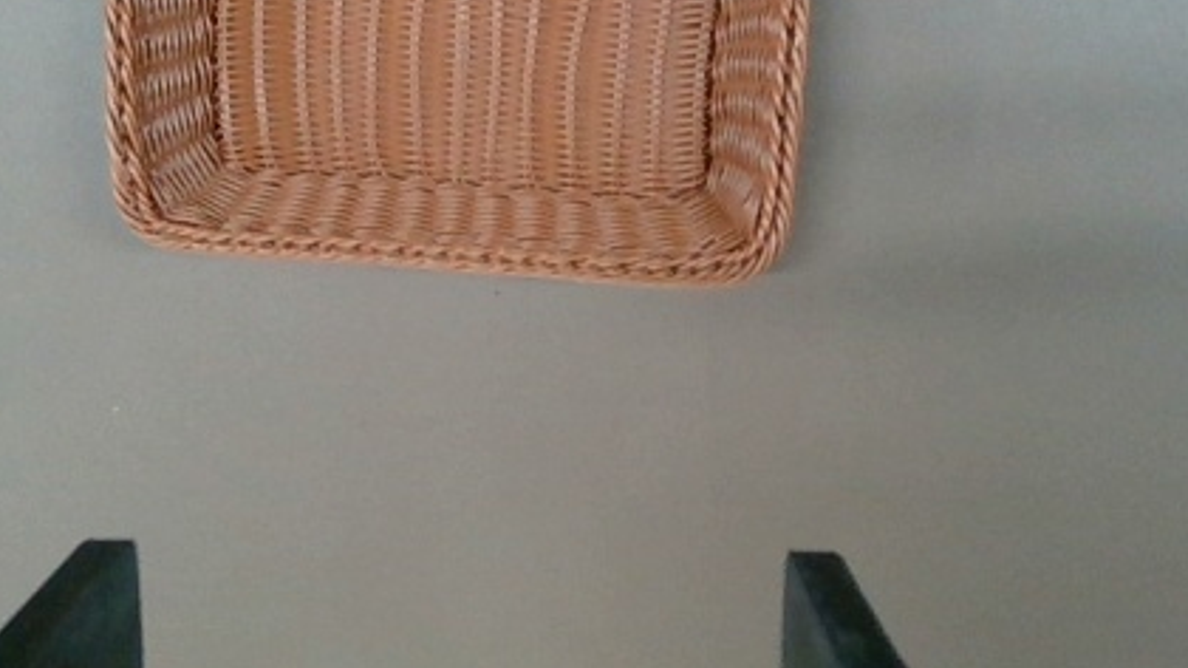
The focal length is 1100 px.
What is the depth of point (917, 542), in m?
0.629
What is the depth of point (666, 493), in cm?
63.4
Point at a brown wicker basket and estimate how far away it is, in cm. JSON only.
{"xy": [451, 15], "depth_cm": 60.1}
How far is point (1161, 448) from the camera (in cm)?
61.2
